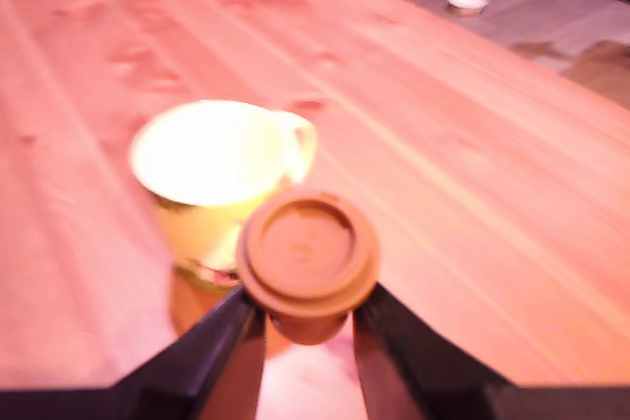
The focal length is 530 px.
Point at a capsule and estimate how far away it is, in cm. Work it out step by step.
Pixel: (310, 259)
Opposite edges: (259, 209), (356, 307)
Apparent span = sqrt((356 - 259)^2 + (307 - 209)^2) = 138 px
True span ≈ 2.7 cm
Depth = focal length * true span / apparent span = 530 * 2.7 / 138 = 10.4 cm
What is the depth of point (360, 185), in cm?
36.0
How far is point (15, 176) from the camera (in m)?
0.381
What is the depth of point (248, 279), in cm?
9.8
